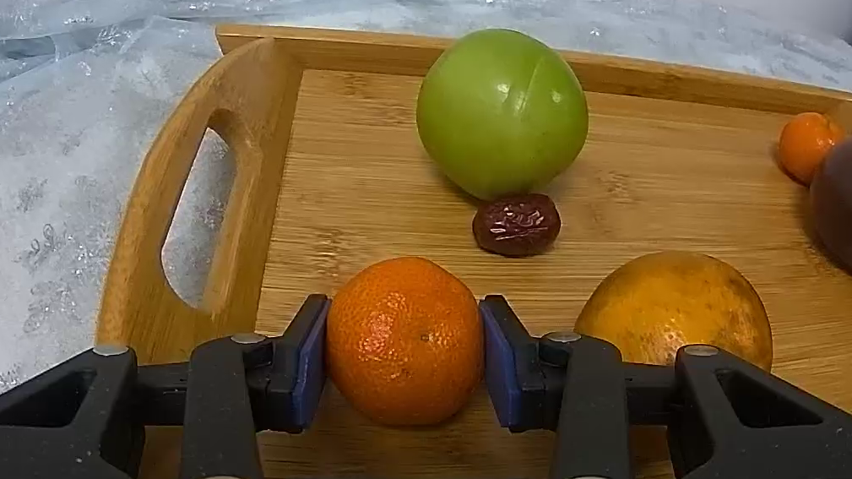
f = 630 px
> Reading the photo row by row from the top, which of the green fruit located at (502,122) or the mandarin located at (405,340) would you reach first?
The green fruit.
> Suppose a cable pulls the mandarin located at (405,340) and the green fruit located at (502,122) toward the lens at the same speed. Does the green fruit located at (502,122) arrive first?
No.
